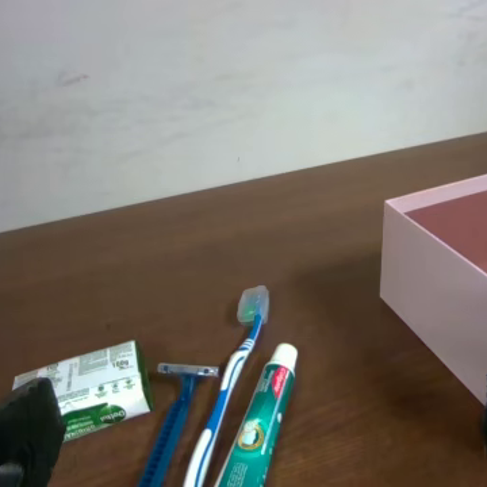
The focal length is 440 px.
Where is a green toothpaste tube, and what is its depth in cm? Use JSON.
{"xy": [245, 467], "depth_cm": 24.4}
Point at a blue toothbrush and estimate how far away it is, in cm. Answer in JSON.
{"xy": [254, 296], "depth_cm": 37.9}
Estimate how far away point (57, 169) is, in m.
0.554
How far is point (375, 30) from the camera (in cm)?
58.8
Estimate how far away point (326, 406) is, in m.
0.294
